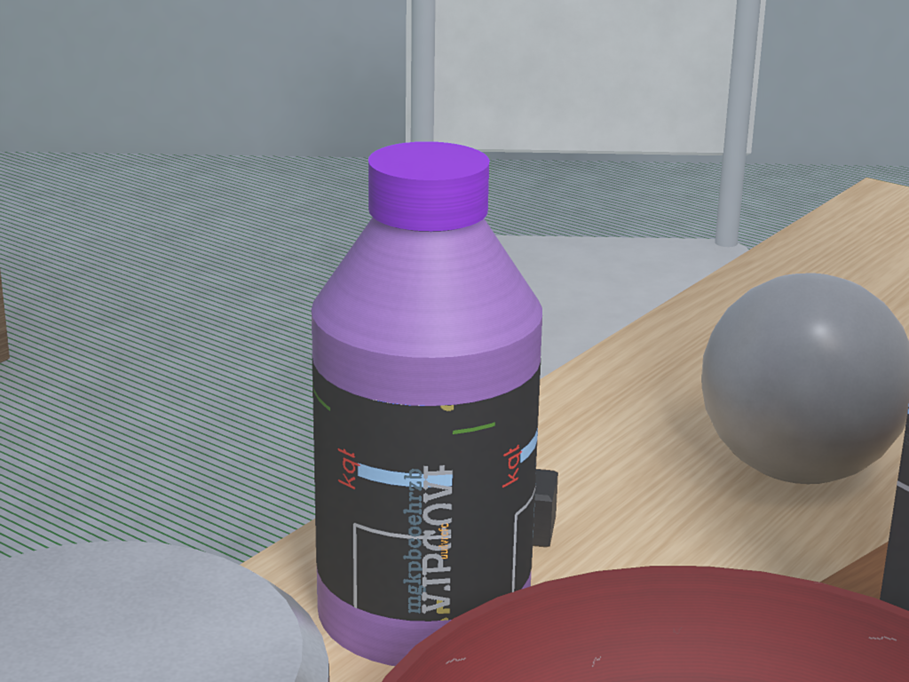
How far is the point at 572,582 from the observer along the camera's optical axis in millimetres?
395

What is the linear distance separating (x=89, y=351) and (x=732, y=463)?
2.379 m

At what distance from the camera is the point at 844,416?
19.36 inches

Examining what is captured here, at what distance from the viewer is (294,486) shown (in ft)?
7.890

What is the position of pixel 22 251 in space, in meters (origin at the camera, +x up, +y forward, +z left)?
(0.174, 3.216, 0.843)

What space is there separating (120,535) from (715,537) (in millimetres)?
1868

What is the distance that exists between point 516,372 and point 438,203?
47 millimetres

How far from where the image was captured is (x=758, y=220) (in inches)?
135.68

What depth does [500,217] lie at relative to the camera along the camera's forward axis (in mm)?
3438

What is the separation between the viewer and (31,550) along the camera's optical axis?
223.5cm

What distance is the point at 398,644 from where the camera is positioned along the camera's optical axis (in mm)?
433

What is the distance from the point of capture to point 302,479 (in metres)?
2.424

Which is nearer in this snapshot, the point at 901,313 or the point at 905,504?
the point at 905,504

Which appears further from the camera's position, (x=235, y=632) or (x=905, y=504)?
(x=905, y=504)

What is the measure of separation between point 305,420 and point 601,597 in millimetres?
2212

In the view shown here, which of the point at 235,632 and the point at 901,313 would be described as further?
the point at 901,313

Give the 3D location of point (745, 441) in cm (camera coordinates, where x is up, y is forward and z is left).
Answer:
(-3.1, 50.7, -9.0)

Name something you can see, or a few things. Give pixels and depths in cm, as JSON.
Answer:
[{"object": "ball", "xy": [807, 378], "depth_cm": 49.0}]
